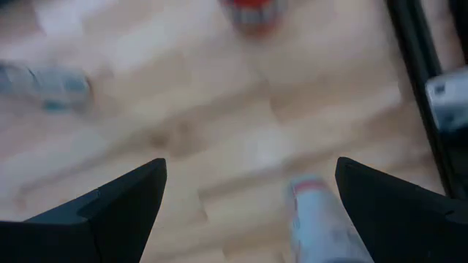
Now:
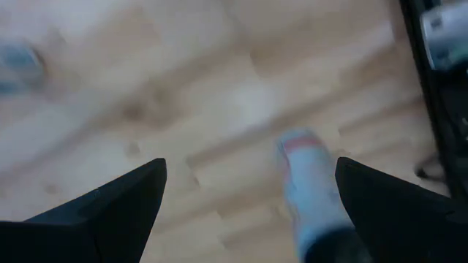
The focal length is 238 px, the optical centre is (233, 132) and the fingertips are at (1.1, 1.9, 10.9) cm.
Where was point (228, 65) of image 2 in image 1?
[249, 108]
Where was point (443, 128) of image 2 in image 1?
[454, 186]
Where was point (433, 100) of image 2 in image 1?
[442, 157]
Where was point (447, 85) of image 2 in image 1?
[453, 146]
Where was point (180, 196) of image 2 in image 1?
[188, 229]
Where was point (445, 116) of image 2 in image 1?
[454, 176]
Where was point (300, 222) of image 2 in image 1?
[302, 258]
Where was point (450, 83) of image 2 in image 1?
[456, 145]
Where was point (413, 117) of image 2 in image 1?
[423, 174]
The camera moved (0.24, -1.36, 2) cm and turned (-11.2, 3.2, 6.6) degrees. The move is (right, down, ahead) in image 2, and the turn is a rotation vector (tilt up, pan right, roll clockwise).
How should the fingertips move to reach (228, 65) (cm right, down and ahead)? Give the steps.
In image 1: (249, 108)
Lens distortion: small
Without the rotation = (249, 108) rotated by (11.2, -3.2, -6.6) degrees = (230, 59)
Shift in y = 59 - 65 = -6 px, too small to triangulate
Depth by eye ≈ 26.8 cm
Right of the camera = (x - centre x) × depth / focal length = (228 - 233) × 26.8 / 238 = -0.6 cm
Down from the camera = (y - centre y) × depth / focal length = (65 - 132) × 26.8 / 238 = -7.5 cm
Offset = (right, down, depth) - fingertips = (-0.6, -7.5, 26.8) - (1.1, 1.9, 10.9) = (-1.7, -9.4, 15.9) cm
If I closed now, would that point be between the fingertips? no
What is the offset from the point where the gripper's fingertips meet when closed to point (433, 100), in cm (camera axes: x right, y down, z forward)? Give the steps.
In image 1: (442, 157)
Lens distortion: small
Without the rotation = (442, 157) rotated by (11.2, -3.2, -6.6) degrees = (420, 88)
Shift in x = 420 - 433 = -13 px
Pixels from centre = 420 - 233 = 187 px
Depth = (focal length × move right - pixels from centre × move ahead) / shift = (238 × 0.24 - 187 × 2) / (-13) = (57.12 - 374) / (-13) = -316.88 / (-13) = 24.4 cm
Right of the camera ≈ 20.8 cm
Down from the camera ≈ -3.3 cm
Offset = (right, down, depth) - fingertips = (20.8, -3.3, 24.4) - (1.1, 1.9, 10.9) = (19.7, -5.2, 13.5) cm
If I closed now, would that point be between the fingertips? no
